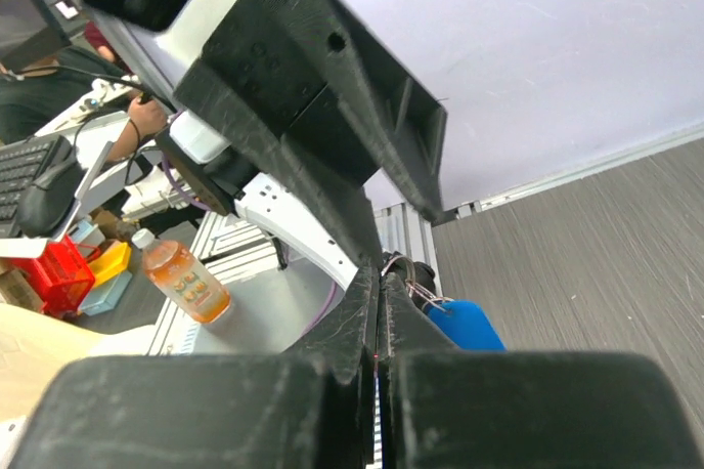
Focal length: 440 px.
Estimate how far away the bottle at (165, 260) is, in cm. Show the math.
Actual size ~ 20.1 cm
Edge pixels: (137, 231), (218, 315)
Size in pixels = sqrt((218 - 137)**2 + (315 - 231)**2) = 117 px
Distance = focal length * actual size / size in pixels = 440 * 20.1 / 117 = 75.6 cm
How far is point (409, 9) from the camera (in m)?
0.627
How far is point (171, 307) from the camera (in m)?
0.902
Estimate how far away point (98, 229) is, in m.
2.976
